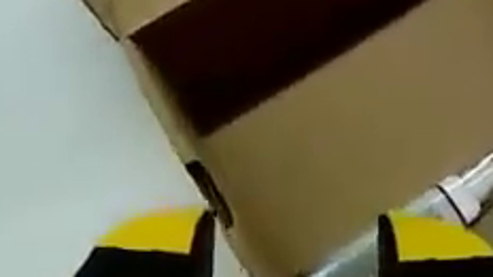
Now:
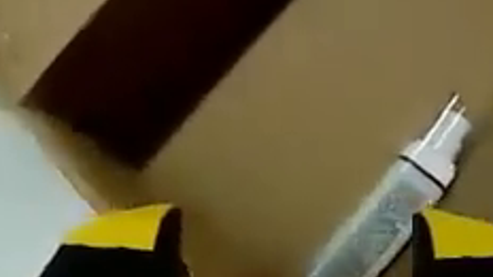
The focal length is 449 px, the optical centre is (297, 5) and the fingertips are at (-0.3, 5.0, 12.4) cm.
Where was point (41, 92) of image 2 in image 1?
[143, 39]
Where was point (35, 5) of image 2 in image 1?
out of view
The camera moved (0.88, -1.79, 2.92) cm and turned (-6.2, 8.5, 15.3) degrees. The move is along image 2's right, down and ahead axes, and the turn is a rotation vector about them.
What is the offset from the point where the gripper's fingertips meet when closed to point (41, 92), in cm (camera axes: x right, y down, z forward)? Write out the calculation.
In image 1: (143, 39)
Lens distortion: too large to triangulate
Estimated depth ≈ 14.6 cm
Right of the camera ≈ -9.6 cm
Down from the camera ≈ 3.3 cm
Offset = (right, down, depth) − fingertips = (-9.6, 3.3, 14.6) − (-0.3, 5.0, 12.4) = (-9.3, -1.7, 2.2) cm
Between the fingers? no
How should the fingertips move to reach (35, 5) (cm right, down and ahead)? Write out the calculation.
In image 1: out of view, so can't triangulate
Estimated depth ≈ 18.5 cm
Right of the camera ≈ -12.4 cm
Down from the camera ≈ 0.0 cm
Offset = (right, down, depth) − fingertips = (-12.4, 0.0, 18.5) − (-0.3, 5.0, 12.4) = (-12.1, -5.0, 6.1) cm
Between the fingers? no
